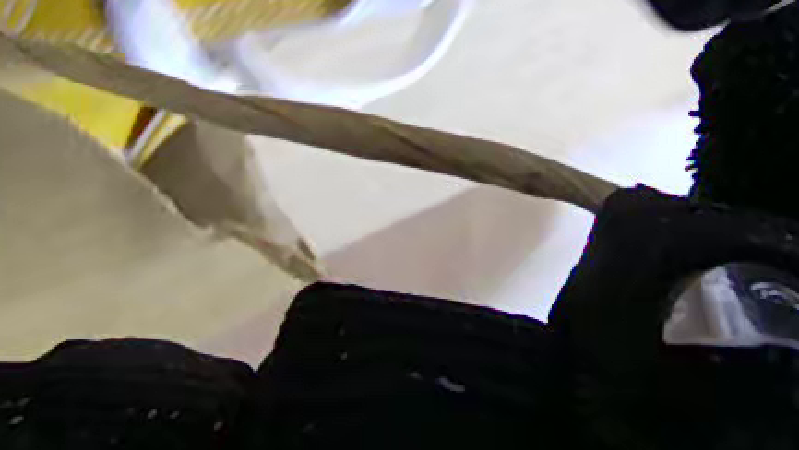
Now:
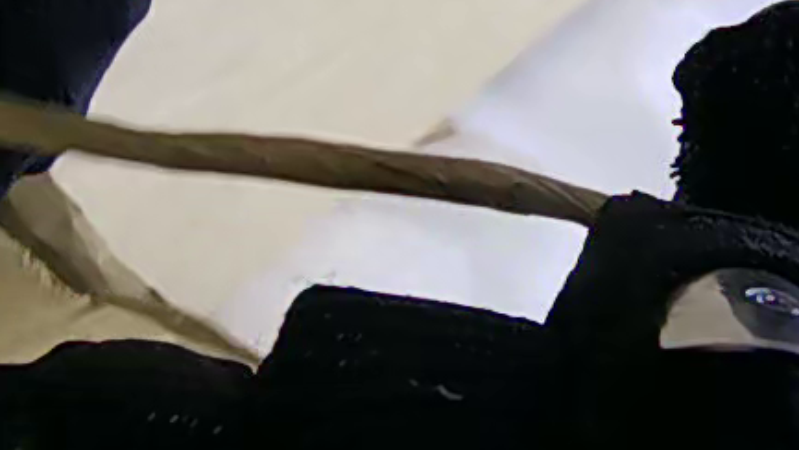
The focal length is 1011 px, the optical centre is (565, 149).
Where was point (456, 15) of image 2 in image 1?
out of view
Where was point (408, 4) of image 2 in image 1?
out of view
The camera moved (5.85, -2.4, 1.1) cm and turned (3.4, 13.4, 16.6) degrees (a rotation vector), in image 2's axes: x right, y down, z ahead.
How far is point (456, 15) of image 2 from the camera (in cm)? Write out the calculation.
Match in image 1: out of view, so can't triangulate
Estimated depth ≈ 61.1 cm
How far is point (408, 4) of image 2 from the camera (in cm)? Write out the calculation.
Match in image 1: out of view, so can't triangulate
Estimated depth ≈ 55.0 cm
